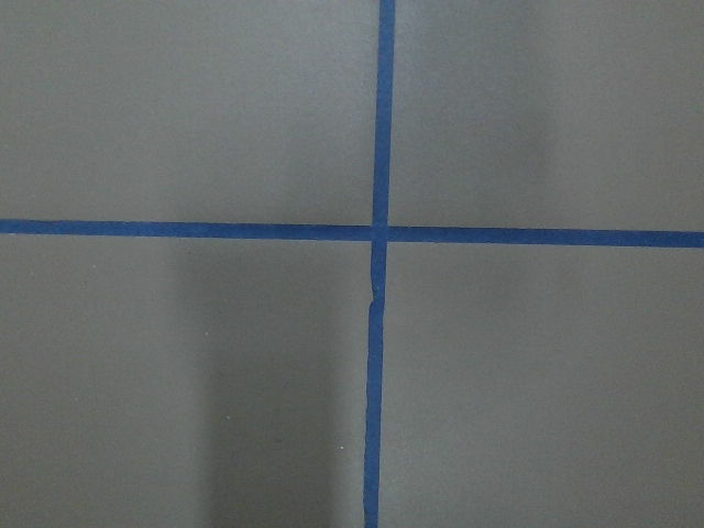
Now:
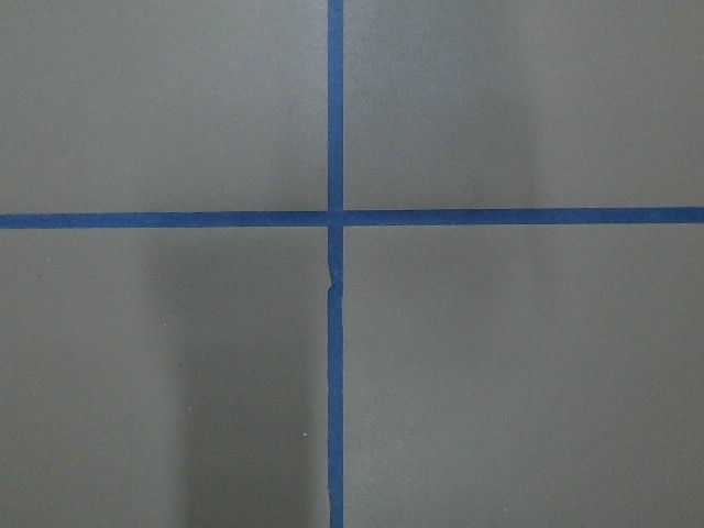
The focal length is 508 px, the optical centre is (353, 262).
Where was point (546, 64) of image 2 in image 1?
[597, 85]
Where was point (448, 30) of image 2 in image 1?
[499, 48]
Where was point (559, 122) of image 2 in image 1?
[609, 144]
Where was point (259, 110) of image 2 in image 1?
[306, 124]
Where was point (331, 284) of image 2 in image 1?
[373, 299]
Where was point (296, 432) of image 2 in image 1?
[333, 445]
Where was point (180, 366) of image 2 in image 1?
[221, 375]
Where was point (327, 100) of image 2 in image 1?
[375, 116]
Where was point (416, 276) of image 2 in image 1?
[458, 294]
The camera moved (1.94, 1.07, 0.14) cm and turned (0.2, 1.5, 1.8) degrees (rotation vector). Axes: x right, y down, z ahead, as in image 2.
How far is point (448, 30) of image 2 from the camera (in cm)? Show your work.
Same point in image 1: (499, 48)
Lens distortion: small
Corrected for the turn = (499, 48) rotated by (-0.2, -1.5, -1.8) degrees = (478, 47)
Disparity in x = 478 - 448 = 30 px
Pixels from centre = 478 - 353 = 125 px
Depth = (focal length * move right - pixels from centre * move ahead) / disparity = (508 * 1.94 - 125 * 0.14) / 30 = (985.52 - 17.5) / 30 = 968.02 / 30 = 32.3 cm
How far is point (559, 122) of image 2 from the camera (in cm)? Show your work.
Same point in image 1: (609, 144)
Lens distortion: small
Corrected for the turn = (609, 144) rotated by (-0.2, -1.5, -1.8) degrees = (589, 140)
Disparity in x = 589 - 559 = 30 px
Pixels from centre = 589 - 353 = 236 px
Depth = (focal length * move right - pixels from centre * move ahead) / disparity = (508 * 1.94 - 236 * 0.14) / 30 = (985.52 - 33.04) / 30 = 952.48 / 30 = 31.7 cm
